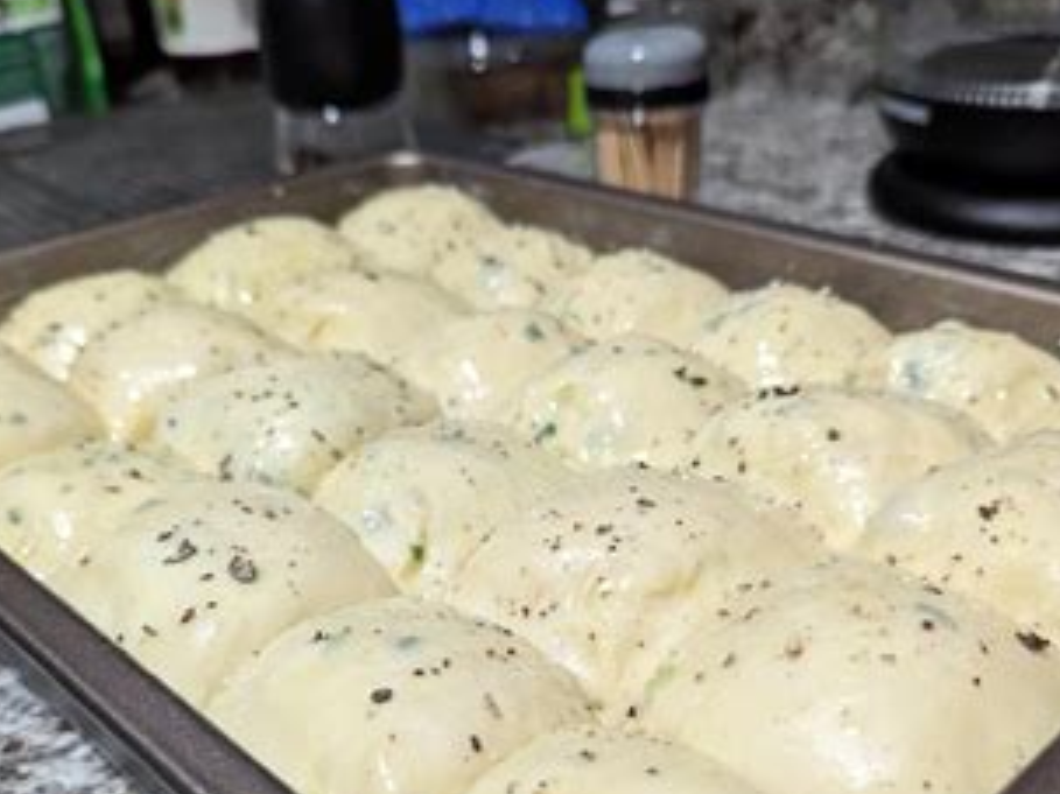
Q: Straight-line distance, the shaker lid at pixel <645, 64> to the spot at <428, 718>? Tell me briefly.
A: I get 378 mm.
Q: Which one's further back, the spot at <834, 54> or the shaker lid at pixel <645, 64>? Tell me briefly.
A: That's the spot at <834, 54>.
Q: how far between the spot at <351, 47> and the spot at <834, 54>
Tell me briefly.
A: I get 265 mm.
